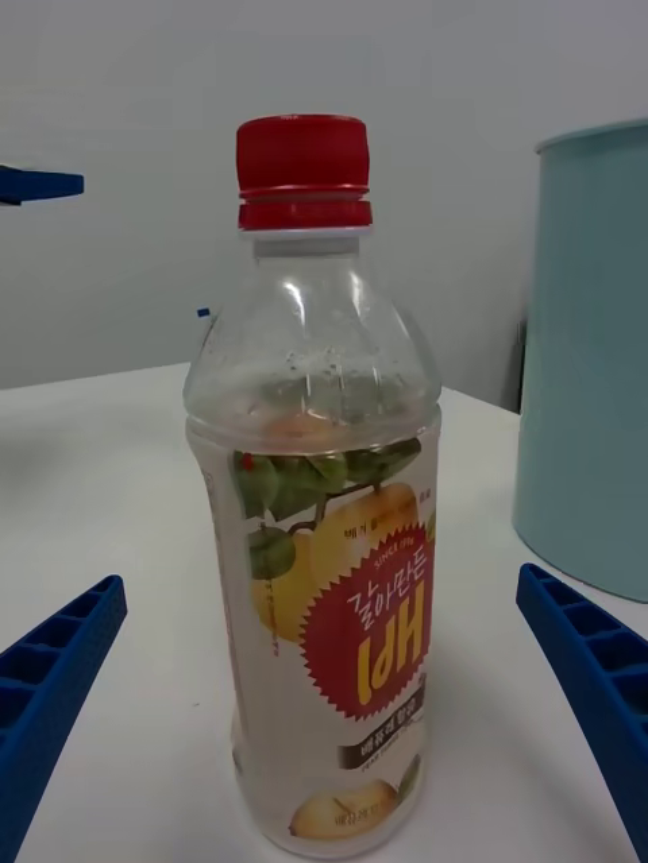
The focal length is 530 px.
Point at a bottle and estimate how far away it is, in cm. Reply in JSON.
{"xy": [324, 540], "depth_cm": 12.2}
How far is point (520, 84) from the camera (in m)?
1.471
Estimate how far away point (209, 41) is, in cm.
111.2
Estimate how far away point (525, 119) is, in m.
1.518
